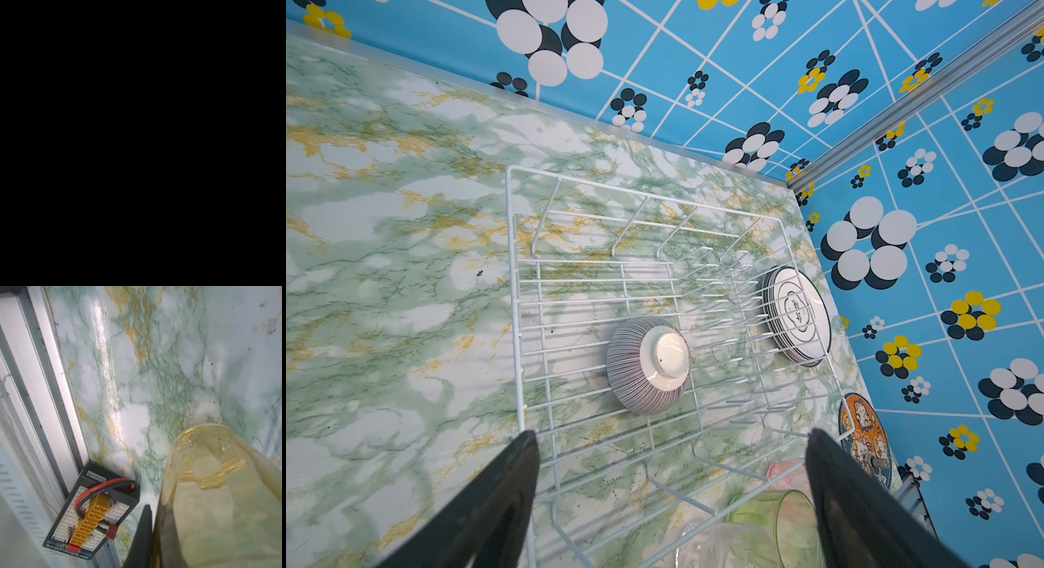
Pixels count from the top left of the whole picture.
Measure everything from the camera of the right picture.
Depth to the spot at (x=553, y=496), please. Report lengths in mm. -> 334
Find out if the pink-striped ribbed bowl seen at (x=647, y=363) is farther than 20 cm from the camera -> yes
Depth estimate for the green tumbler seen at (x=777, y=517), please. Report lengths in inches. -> 14.7
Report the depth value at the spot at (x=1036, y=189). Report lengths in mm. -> 563
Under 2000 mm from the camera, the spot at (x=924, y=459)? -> yes
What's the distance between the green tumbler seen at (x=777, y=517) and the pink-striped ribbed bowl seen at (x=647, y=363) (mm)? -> 221
